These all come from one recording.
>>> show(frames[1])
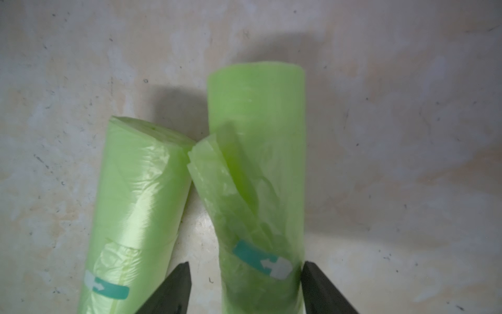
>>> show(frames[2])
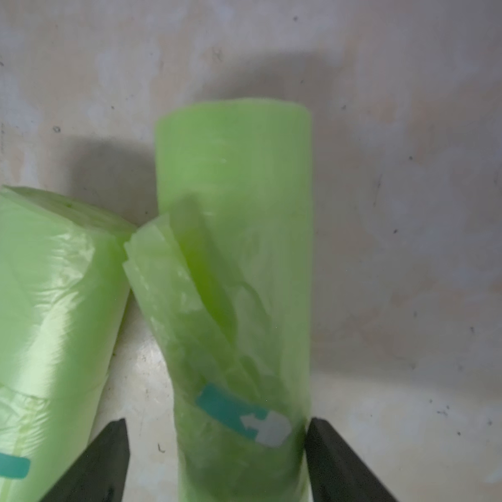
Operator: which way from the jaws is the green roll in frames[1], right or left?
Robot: left
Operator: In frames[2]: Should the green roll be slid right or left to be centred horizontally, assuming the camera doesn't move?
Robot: right
